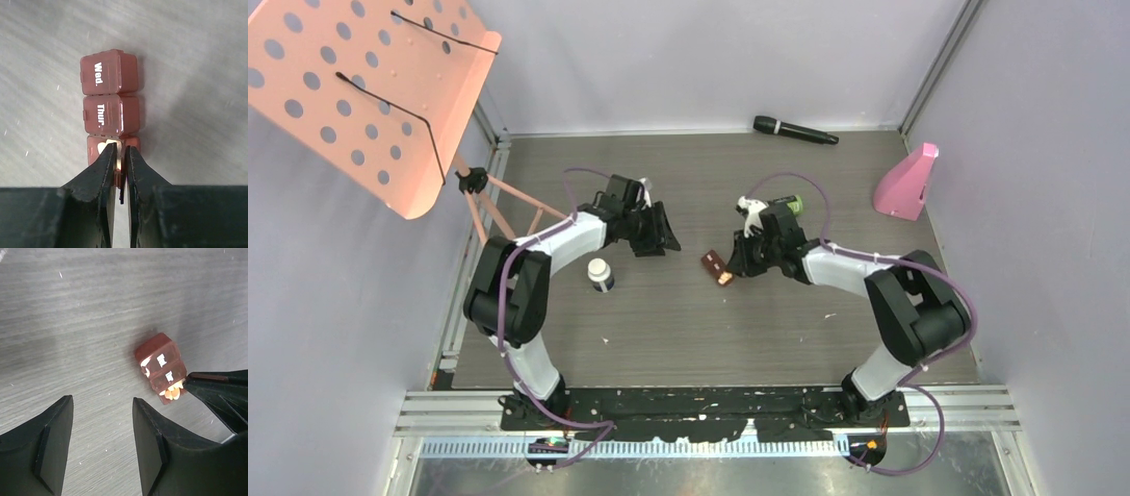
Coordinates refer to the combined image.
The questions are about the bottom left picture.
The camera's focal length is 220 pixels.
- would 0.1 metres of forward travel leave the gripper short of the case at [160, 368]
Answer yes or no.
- No.
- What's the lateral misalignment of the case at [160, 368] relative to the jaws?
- Right by 0.058 metres.
